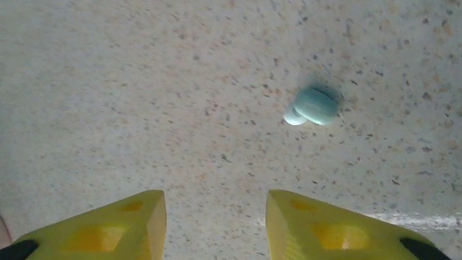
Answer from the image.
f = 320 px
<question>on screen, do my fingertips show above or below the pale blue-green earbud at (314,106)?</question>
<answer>below</answer>
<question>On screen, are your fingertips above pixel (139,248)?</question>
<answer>yep</answer>
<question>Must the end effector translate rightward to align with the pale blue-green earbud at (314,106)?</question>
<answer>yep</answer>
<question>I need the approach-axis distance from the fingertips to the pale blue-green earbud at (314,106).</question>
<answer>69 millimetres</answer>
